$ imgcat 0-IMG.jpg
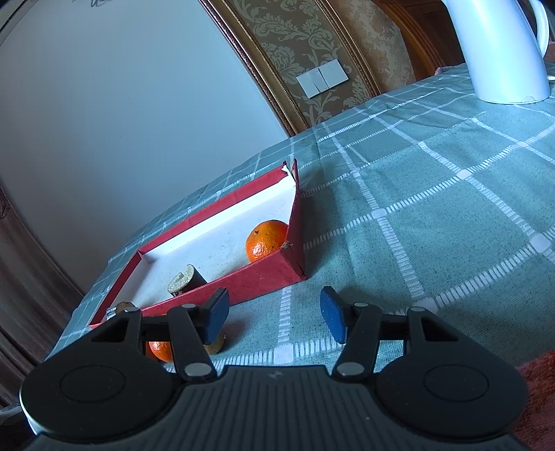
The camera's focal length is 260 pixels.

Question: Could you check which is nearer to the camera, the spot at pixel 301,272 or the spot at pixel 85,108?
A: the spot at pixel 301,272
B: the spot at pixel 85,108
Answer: A

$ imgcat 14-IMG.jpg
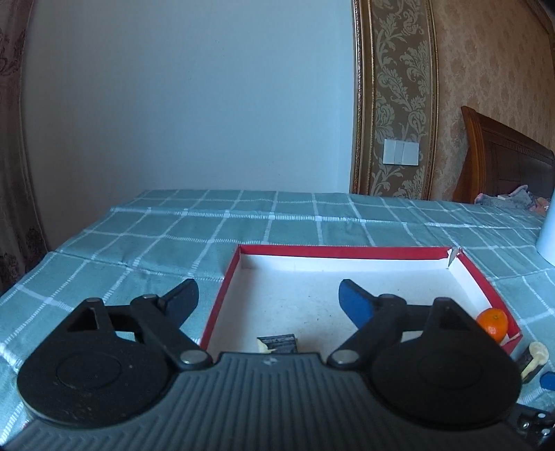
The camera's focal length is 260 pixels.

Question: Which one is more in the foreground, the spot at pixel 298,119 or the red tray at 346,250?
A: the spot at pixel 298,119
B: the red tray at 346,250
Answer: B

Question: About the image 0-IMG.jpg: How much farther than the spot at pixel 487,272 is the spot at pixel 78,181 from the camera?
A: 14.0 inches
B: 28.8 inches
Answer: B

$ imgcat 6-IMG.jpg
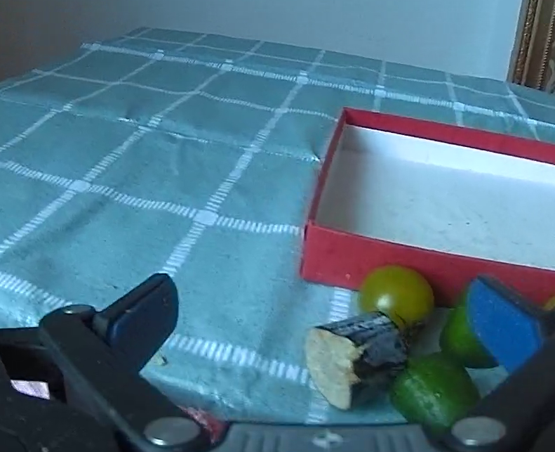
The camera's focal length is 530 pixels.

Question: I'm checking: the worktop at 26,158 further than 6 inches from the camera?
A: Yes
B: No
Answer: A

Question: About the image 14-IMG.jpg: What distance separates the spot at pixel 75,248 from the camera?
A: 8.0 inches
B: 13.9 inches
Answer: B

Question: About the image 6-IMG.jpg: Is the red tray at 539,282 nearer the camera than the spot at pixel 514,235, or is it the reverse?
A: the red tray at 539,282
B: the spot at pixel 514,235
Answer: A

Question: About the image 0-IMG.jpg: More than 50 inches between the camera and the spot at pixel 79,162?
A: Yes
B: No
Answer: B

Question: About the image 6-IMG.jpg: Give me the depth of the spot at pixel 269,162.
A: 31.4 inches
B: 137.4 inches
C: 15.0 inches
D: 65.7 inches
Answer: C

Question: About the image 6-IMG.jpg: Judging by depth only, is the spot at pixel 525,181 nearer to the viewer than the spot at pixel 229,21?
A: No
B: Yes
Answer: B

